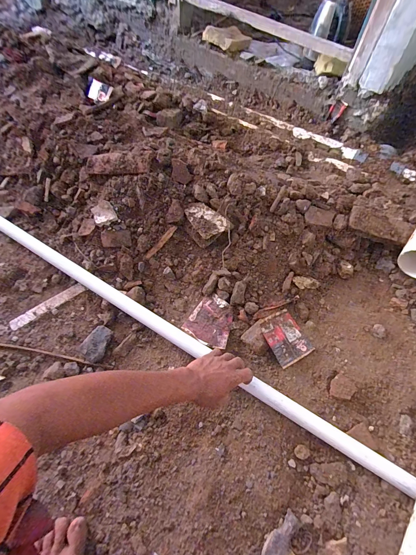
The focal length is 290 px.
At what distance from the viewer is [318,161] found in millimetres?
1026

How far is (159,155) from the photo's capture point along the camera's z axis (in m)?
0.716

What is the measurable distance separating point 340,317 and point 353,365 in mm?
113

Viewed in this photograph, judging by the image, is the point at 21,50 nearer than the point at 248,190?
No

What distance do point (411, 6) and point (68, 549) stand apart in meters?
1.429

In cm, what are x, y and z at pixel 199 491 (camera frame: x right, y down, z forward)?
(-1.5, 37.4, 50.4)

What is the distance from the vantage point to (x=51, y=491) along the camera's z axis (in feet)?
1.659

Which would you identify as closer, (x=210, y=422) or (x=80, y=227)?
(x=210, y=422)

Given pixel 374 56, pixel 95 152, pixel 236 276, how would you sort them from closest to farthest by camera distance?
1. pixel 236 276
2. pixel 95 152
3. pixel 374 56

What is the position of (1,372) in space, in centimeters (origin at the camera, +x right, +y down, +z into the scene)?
(-43.8, 20.2, 60.9)

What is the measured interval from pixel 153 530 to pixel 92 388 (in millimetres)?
351

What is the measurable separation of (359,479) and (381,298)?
0.392 metres

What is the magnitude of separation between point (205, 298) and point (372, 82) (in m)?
0.931

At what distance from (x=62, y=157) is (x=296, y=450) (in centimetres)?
89.8

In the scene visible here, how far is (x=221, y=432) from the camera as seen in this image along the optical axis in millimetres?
552

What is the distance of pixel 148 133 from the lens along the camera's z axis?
0.811m

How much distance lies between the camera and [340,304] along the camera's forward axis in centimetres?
69.5

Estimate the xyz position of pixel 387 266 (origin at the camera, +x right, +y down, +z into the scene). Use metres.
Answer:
(0.455, -0.027, 0.730)

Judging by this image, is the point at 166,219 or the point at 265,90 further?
the point at 265,90

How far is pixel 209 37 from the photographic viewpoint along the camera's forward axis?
1.220m

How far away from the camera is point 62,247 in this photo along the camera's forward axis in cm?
74.1

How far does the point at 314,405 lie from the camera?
570 mm

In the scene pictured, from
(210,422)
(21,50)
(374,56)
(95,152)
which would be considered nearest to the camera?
(210,422)
